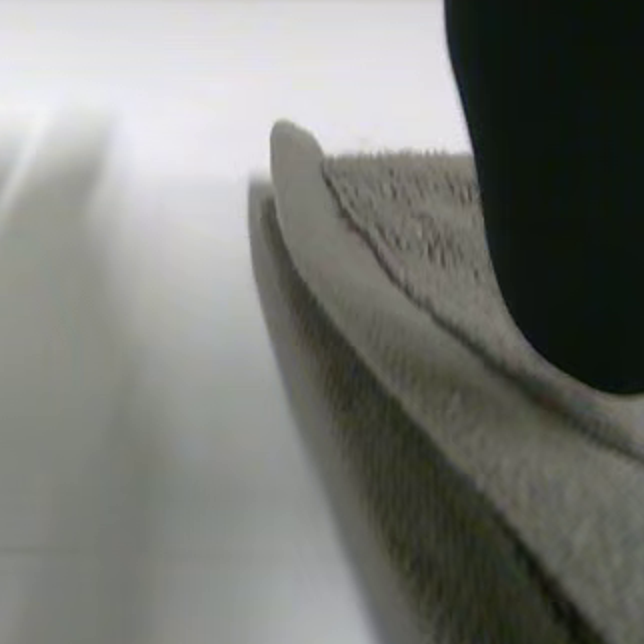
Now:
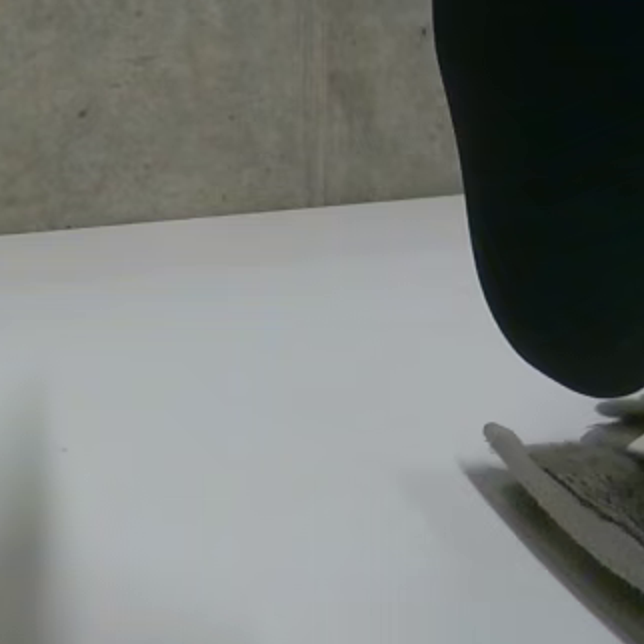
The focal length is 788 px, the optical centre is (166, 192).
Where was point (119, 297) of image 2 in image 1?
[362, 18]
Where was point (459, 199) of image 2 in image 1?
out of view
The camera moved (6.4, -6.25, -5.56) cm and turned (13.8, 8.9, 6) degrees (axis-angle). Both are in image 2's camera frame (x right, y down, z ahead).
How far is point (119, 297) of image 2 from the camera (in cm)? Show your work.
Match in image 1: (362, 18)
Lens distortion: small
With the camera's turn undone = (362, 18) rotated by (-13.8, -8.9, -6) degrees = (224, 200)
Disparity in x = 224 - 119 = 105 px
Pixels from centre = 224 - 166 = 58 px
Depth = (focal length · move right - pixels from centre · move ahead) / disparity = (788 · 6.4 - 58 · (-5.56)) / 105 = (5043.2 - (-322.48)) / 105 = 5365.68 / 105 = 51.1 cm
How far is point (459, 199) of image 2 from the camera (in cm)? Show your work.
Match in image 1: out of view, so can't triangulate
Depth ≈ 72.2 cm
